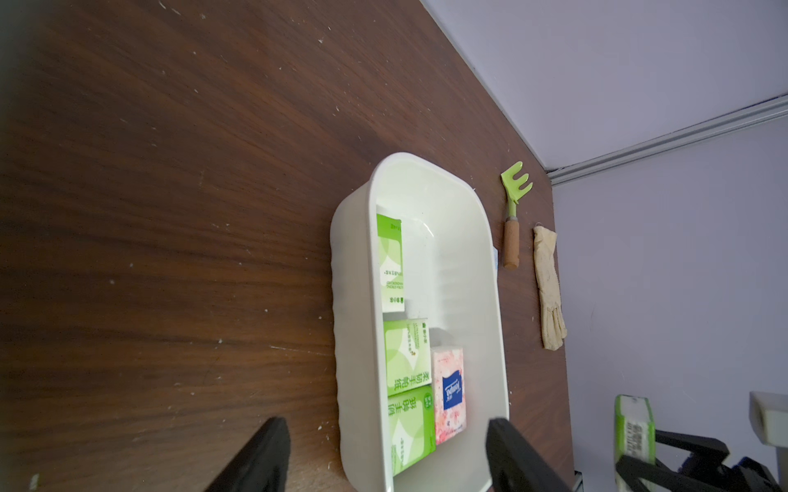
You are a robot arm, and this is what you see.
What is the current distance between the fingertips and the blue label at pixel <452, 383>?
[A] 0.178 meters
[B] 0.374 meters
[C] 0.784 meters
[A] 0.178 meters
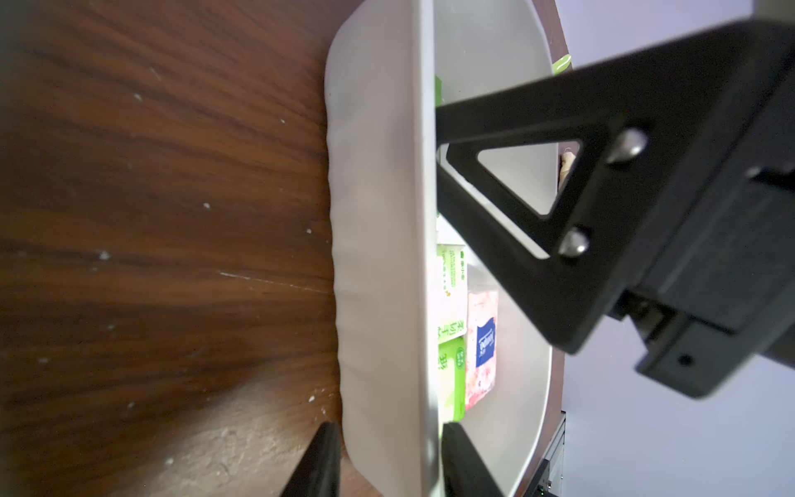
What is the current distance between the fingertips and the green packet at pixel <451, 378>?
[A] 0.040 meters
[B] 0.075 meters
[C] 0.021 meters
[B] 0.075 meters
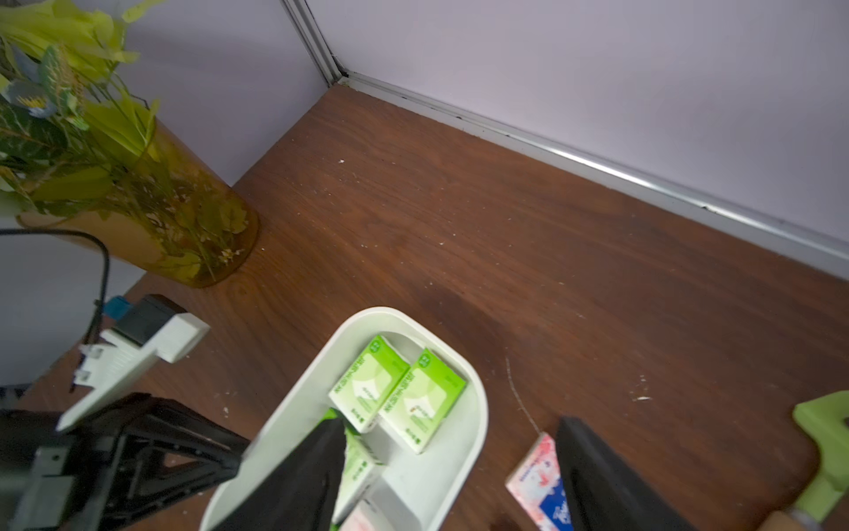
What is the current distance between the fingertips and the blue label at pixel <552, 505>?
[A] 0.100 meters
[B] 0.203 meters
[B] 0.203 meters
